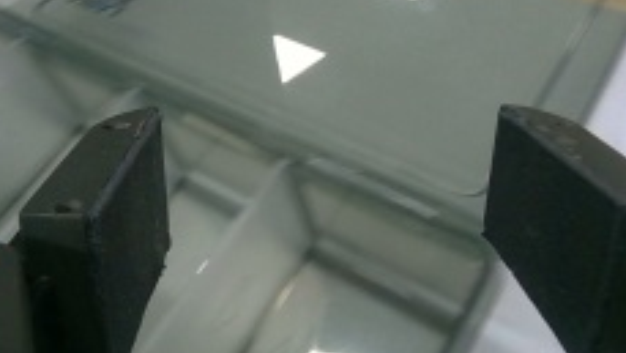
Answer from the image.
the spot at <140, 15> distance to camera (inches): 9
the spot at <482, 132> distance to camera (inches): 7
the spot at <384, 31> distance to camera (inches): 8
